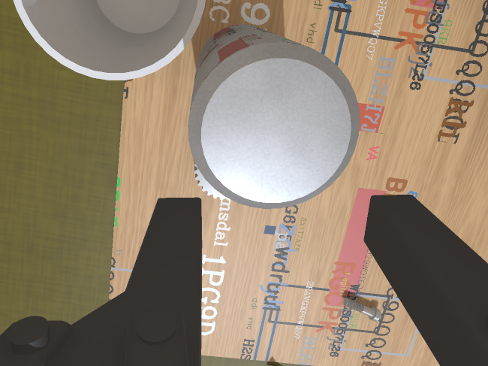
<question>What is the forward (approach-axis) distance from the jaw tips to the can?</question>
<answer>Around 0.043 m to go.</answer>
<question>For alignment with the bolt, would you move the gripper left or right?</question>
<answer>Right for the bolt.</answer>
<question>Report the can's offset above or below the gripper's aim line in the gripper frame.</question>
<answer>Target offset 0.009 m up.</answer>
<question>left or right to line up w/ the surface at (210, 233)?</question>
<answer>Going by the photo, left.</answer>
